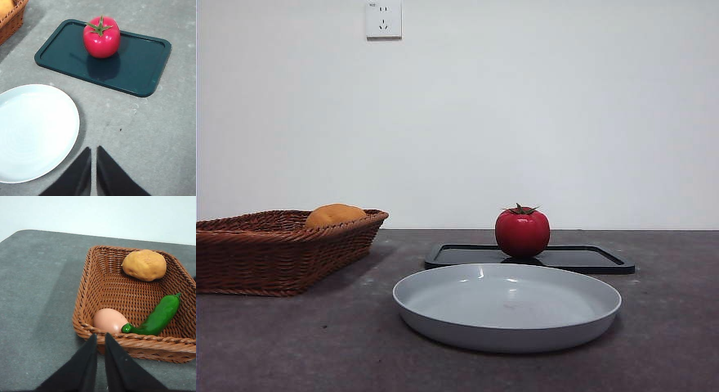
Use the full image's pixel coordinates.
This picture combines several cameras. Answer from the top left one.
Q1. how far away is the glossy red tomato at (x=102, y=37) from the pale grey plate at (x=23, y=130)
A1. 0.226 m

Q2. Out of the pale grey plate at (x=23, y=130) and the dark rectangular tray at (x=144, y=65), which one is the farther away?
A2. the dark rectangular tray

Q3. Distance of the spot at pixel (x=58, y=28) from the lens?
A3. 0.550 m

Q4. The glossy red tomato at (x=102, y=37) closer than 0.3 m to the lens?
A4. no

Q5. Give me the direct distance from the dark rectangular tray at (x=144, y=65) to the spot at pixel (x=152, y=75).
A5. 0.032 m

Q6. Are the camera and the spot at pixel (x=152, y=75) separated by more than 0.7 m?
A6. no

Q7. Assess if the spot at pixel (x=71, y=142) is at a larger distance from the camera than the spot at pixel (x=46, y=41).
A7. no

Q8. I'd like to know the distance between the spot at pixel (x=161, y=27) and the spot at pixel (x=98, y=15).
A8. 0.160 m

